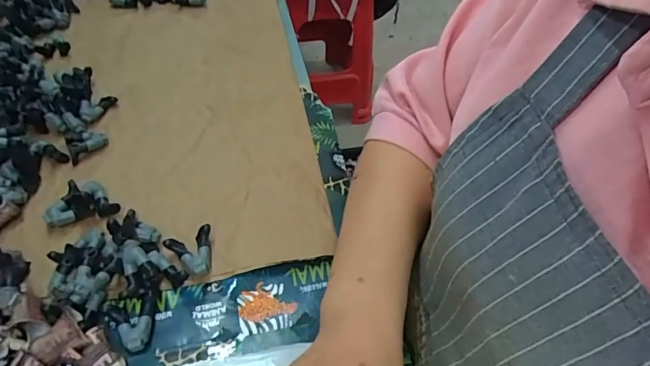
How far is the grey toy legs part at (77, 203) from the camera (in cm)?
39.0
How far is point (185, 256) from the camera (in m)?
0.358
